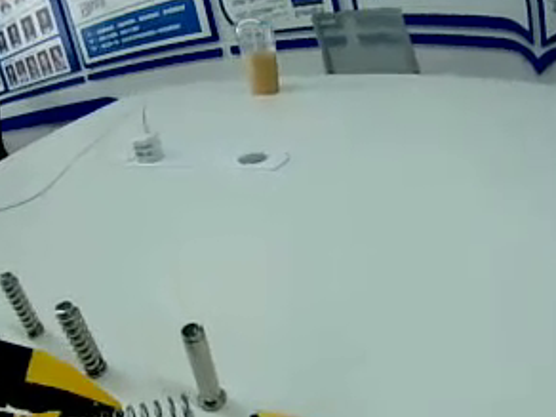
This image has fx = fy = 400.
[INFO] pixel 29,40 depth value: 2.741 m
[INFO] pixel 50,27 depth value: 2.601 m
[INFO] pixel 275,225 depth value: 0.380 m
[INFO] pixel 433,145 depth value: 0.516 m
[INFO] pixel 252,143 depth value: 0.597 m
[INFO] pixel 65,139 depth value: 0.849 m
